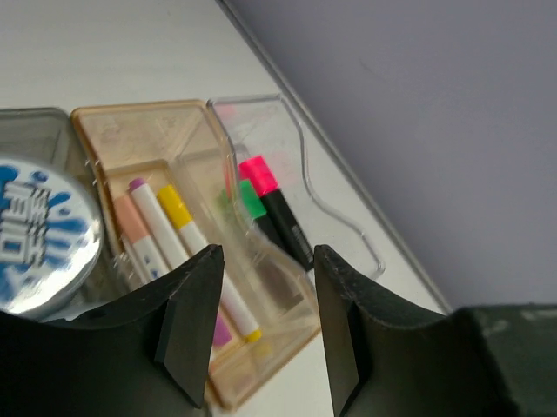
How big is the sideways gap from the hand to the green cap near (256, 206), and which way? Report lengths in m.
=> left by 0.013 m
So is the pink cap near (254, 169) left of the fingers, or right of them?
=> left
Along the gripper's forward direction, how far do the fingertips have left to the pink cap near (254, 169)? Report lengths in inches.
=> 5.0 in
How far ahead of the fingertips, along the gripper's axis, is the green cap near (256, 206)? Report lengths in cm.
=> 9.3 cm
